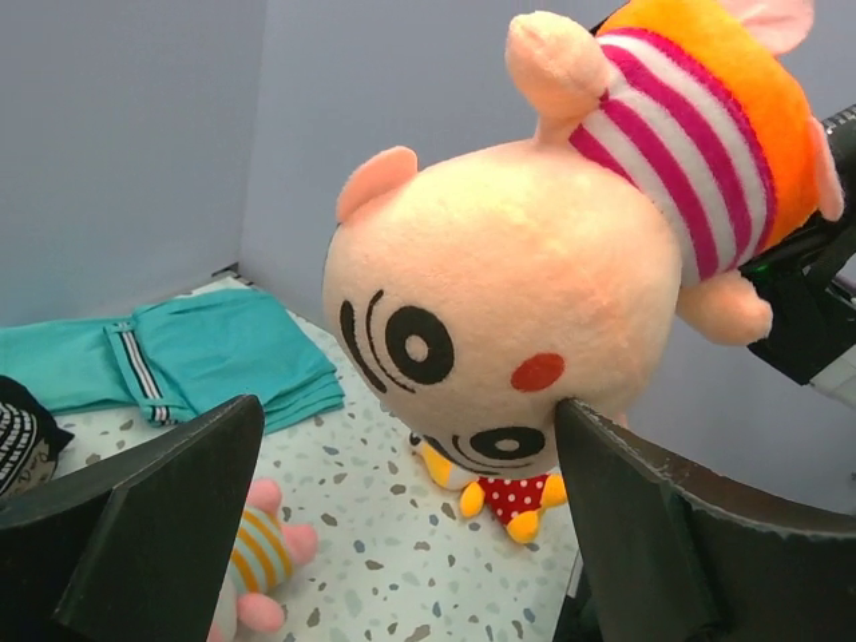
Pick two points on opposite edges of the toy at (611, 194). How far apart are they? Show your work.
True span ~ 14.6 cm
Opposite edges: (353, 360), (792, 79)
Span in pixels = sqrt((792 - 353)**2 + (360 - 79)**2) = 521 px
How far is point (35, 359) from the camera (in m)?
0.628
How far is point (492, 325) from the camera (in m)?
0.133
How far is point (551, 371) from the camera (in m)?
0.138
